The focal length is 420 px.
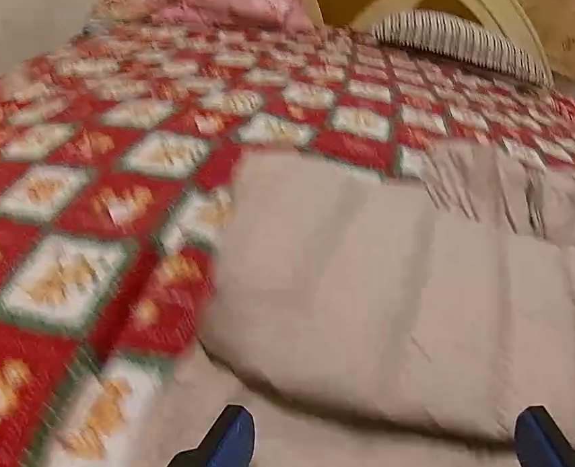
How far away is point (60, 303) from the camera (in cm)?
21.8

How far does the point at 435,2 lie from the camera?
1375 millimetres

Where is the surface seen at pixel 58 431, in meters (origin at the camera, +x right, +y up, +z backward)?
(-0.112, -0.083, -0.155)

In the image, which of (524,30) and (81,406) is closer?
(81,406)

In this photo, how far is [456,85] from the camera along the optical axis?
94.5cm

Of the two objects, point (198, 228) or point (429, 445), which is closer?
point (429, 445)

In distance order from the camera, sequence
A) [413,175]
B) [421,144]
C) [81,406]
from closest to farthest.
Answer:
[81,406]
[413,175]
[421,144]

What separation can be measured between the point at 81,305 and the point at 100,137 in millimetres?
254

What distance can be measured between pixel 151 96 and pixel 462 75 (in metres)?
0.96

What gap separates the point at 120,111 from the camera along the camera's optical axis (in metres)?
0.48

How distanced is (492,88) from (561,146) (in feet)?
1.36

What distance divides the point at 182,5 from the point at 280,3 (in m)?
0.31

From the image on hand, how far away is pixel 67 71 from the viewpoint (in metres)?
0.67

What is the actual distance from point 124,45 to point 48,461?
3.221ft

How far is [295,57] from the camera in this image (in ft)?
2.83

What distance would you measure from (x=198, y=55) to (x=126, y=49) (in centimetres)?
20.8

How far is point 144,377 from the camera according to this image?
186 millimetres

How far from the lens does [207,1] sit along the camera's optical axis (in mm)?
1131

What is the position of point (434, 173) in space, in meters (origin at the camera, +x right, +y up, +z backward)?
(0.134, 0.058, -0.366)

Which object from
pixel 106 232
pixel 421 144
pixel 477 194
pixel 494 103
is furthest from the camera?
pixel 494 103

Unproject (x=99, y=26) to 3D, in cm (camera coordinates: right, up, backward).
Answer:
(-79.5, 84.1, -139.2)

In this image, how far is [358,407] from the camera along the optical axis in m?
0.13

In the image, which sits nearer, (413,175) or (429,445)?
(429,445)
